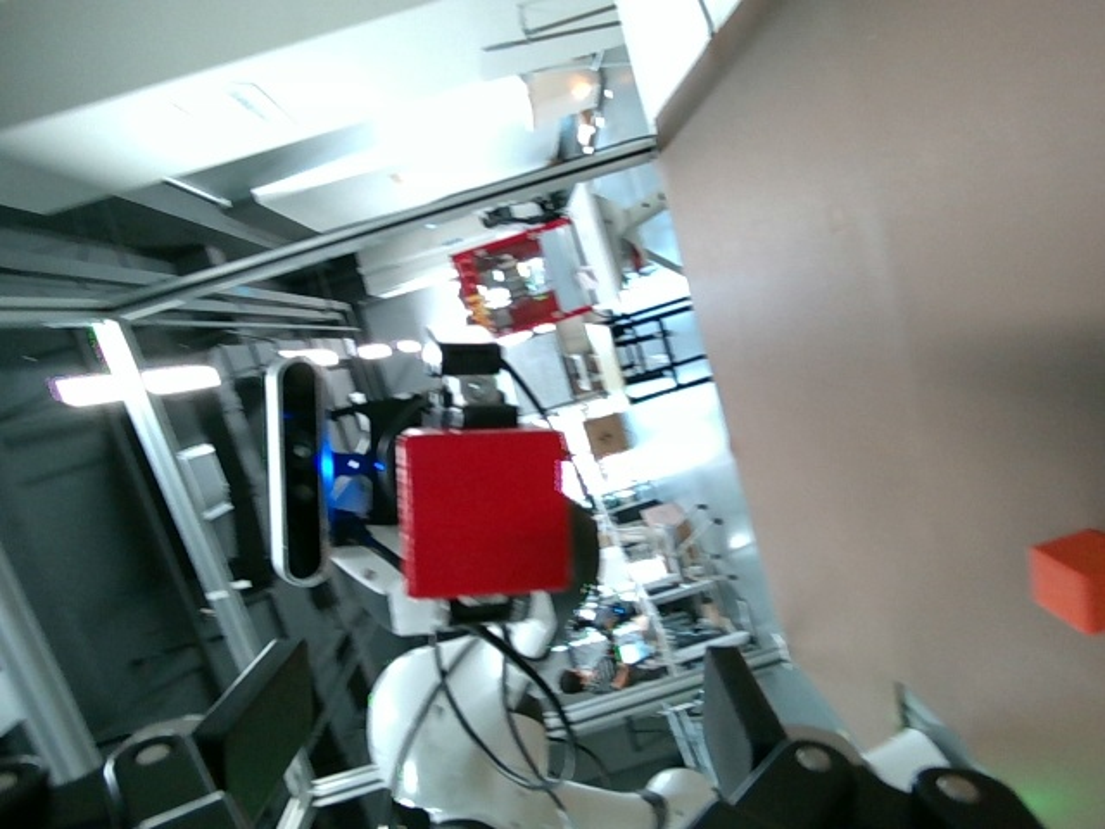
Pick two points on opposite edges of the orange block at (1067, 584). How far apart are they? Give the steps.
True size: about 6.0 cm
Edge pixels: (1067, 537), (1067, 620)
Size in the image = 620 - 537 = 83 px
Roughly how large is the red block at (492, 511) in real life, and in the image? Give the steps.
True size: about 5.4 cm
Edge pixels: (399, 515), (566, 508)
Size in the image = sqrt((566 - 399)^2 + (515 - 508)^2) = 167 px
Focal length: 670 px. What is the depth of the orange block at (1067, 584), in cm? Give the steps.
Depth = focal length * true size / size in the image = 670 * 6.0 / 83 = 48.4 cm
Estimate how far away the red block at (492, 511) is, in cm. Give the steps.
Depth = focal length * true size / size in the image = 670 * 5.4 / 167 = 21.7 cm
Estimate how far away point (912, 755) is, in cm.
86.2
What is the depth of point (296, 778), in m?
1.495
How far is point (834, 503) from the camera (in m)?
0.984
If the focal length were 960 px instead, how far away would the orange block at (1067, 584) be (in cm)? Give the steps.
Depth = focal length * true size / size in the image = 960 * 6.0 / 83 = 69.4 cm
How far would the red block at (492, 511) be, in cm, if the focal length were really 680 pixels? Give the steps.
Depth = focal length * true size / size in the image = 680 * 5.4 / 167 = 22.0 cm
